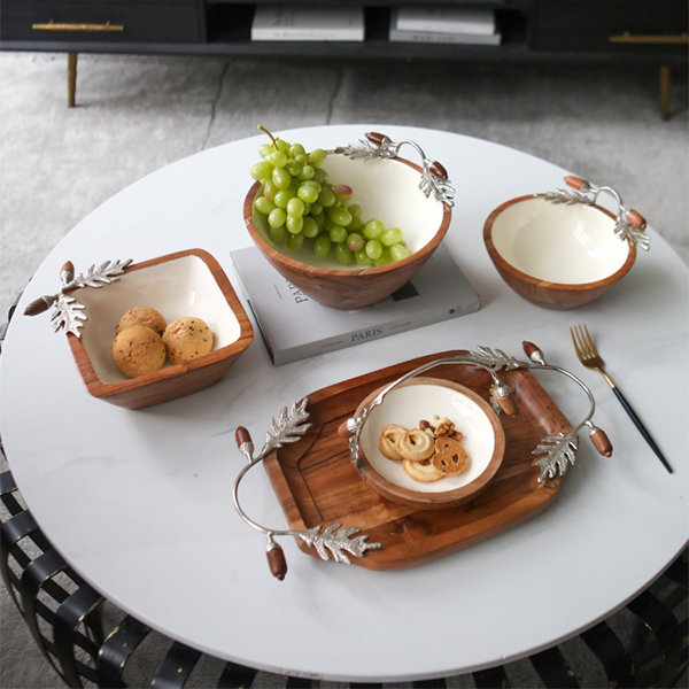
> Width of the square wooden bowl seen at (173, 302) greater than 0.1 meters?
Yes.
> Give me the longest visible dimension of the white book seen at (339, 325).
I'd say 0.29 meters.
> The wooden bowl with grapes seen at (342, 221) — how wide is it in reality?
It measures about 0.25 meters.
